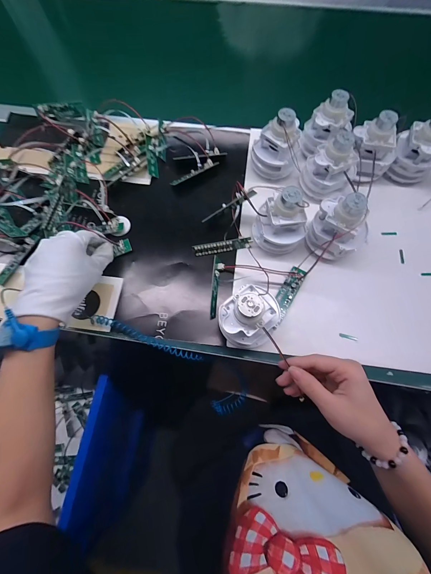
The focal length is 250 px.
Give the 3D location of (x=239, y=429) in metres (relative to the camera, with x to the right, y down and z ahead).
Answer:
(0.039, 0.230, 0.401)

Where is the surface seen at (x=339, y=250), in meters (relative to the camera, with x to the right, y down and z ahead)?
(0.158, -0.046, 0.318)

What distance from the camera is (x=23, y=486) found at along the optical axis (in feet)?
0.747

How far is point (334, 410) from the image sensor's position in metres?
0.231

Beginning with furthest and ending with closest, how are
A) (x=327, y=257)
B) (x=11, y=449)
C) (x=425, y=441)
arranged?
(x=425, y=441) > (x=327, y=257) > (x=11, y=449)

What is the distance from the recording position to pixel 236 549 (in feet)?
0.714

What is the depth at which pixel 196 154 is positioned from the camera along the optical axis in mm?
395

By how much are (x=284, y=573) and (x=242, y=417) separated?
212 millimetres

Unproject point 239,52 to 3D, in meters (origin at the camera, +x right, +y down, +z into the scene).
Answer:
(0.146, -1.418, 1.501)

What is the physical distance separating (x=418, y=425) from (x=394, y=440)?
472 millimetres

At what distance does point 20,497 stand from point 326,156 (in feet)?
1.641

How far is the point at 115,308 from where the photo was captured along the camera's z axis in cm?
33.0

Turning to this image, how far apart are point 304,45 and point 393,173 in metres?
1.487

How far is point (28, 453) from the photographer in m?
0.237

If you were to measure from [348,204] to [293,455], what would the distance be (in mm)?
299

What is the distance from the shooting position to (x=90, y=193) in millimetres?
393

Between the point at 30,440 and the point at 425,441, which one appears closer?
the point at 30,440

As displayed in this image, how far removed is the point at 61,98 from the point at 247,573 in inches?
52.41

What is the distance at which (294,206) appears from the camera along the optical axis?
0.949 ft

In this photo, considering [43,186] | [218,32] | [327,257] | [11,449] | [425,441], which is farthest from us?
[218,32]

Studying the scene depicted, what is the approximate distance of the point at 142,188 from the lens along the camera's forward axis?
15.71 inches

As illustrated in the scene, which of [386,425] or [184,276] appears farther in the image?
[184,276]

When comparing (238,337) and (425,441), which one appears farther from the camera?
(425,441)
